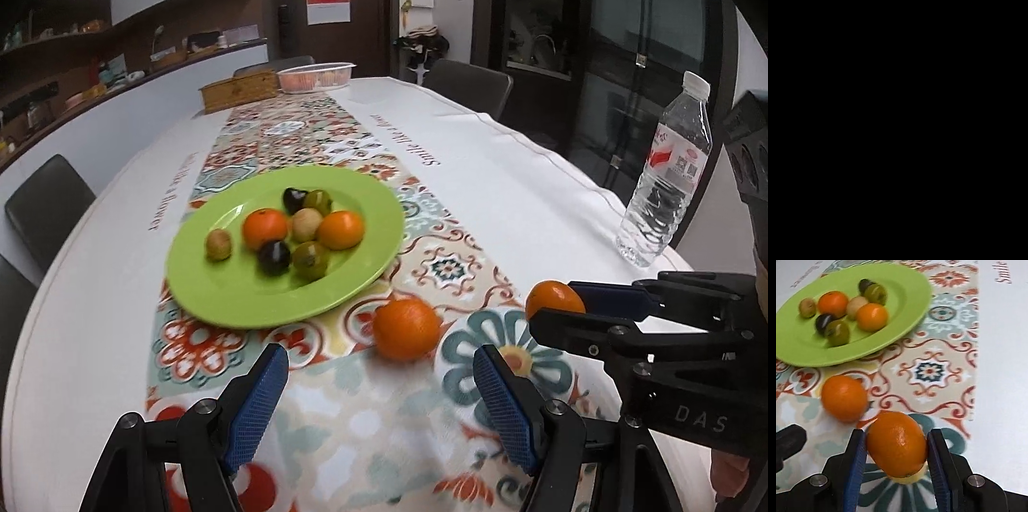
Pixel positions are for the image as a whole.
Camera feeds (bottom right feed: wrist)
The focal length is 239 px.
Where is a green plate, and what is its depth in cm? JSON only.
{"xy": [793, 344], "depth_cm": 26.4}
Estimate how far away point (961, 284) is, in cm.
31.5
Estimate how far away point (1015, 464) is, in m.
0.149
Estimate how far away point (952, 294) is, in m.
0.301
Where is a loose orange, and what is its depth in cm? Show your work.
Location: (844, 398)
Opposite edges: (820, 392), (868, 406)
Size in pixels = √((868 − 820)² + (406 − 392)²) = 50 px
Physical size ≈ 4.0 cm
Depth = focal length × physical size / size in pixels = 239 × 4.0 / 50 = 19.1 cm
